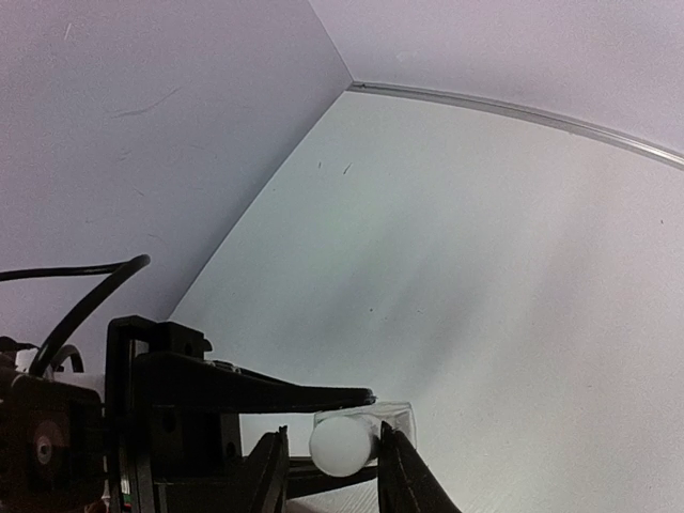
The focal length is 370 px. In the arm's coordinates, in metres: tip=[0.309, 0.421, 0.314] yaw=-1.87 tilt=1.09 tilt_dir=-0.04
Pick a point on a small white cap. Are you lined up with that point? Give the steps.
Small white cap: pixel (343, 440)
Going straight down, the gripper lands at: (346, 442)
Gap right in the picture: about -0.001 m
Gap up in the picture: about 0.001 m
Picture right, in the arm's axes = (cos(yaw), sin(yaw)) = (cos(-1.87), sin(-1.87)) = (-0.295, -0.956)
Picture up, in the arm's axes = (-sin(yaw), cos(yaw)) = (0.956, -0.295)
Move = gap right * picture right + gap up * picture up = -0.001 * (-0.295, -0.956) + 0.001 * (0.956, -0.295) = (0.001, 0.001) m
New position = tip + move = (0.309, 0.421) + (0.001, 0.001) = (0.310, 0.422) m
Length of the move = sqrt(0.001^2 + 0.001^2) = 0.001 m
Lined up (within 0.02 m)? 0.001 < 0.02, so yes
